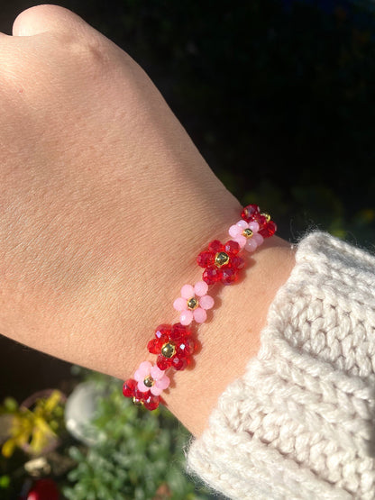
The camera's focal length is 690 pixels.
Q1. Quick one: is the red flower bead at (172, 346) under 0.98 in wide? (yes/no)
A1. Yes

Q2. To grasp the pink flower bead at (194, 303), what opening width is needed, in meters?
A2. 0.008 m

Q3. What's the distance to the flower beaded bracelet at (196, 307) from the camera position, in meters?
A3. 0.175 m

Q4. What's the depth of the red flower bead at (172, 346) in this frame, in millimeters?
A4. 171 mm

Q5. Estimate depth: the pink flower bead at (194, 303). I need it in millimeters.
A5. 174 mm

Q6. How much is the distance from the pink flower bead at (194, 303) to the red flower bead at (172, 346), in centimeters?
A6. 1.2 cm

